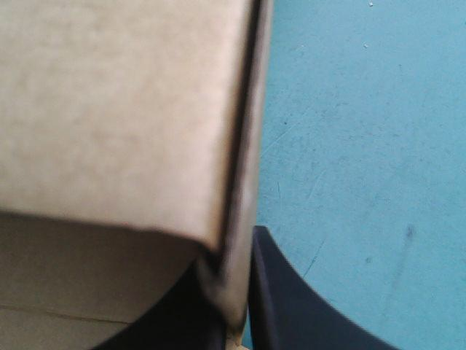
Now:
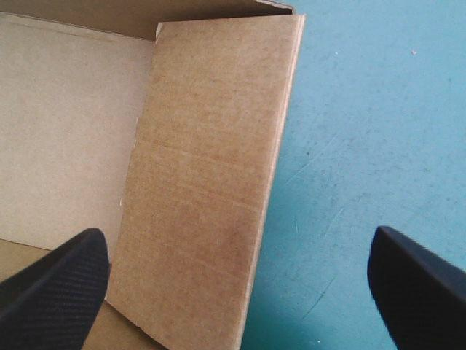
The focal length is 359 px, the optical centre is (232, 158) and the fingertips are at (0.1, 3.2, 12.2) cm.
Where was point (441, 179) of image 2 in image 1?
[411, 143]
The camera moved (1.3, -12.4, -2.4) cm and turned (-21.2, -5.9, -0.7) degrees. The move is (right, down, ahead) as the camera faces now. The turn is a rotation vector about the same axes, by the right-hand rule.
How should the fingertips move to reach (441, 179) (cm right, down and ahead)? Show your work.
Match in image 1: (411, 143)
Lens distortion: small
Without the rotation = (411, 143) rotated by (21.2, 5.9, 0.7) degrees = (481, -2)
Disparity in y = -2 - 179 = -181 px
Pixels from centre = -2 - 158 = -160 px
Depth = (focal length * move down - pixels from centre * move ahead) / disparity = (359 * (-12.4) - (-160) * (-2.4)) / (-181) = (-4451.6 - 384) / (-181) = -4835.6 / (-181) = 26.7 cm
Right of the camera = (x - centre x) * depth / focal length = (441 - 232) * 26.7 / 359 = 15.5 cm
Down from the camera = (y - centre y) * depth / focal length = (179 - 158) * 26.7 / 359 = 1.6 cm
Offset = (right, down, depth) - fingertips = (15.5, 1.6, 26.7) - (0.1, 3.2, 12.2) = (15.4, -1.6, 14.5) cm
Between the fingers? no
